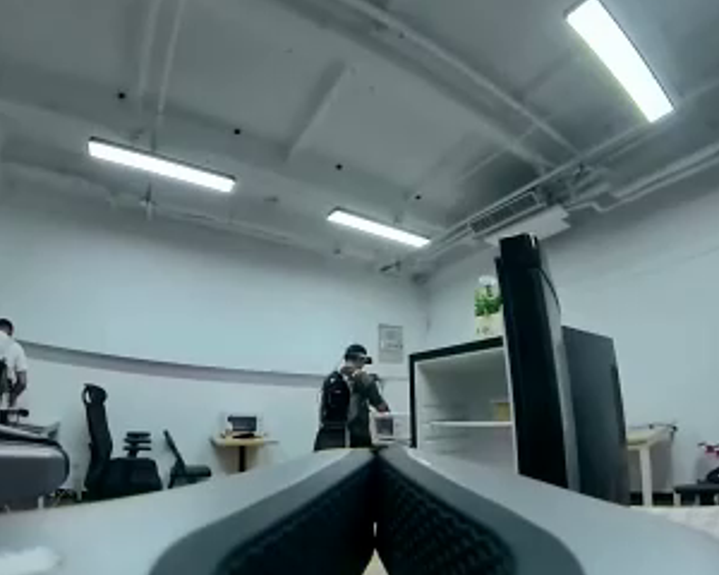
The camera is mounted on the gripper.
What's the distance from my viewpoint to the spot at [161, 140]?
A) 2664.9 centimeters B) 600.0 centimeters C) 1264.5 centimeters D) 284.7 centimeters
D
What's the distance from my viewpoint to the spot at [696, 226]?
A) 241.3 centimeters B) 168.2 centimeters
A
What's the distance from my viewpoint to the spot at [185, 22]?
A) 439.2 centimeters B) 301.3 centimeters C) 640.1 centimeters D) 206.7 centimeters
D
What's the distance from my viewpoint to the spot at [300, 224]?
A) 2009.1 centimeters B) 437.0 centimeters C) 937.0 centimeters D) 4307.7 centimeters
B
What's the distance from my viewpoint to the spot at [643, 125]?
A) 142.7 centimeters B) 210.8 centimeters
B
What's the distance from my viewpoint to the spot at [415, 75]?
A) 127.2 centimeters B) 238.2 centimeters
B
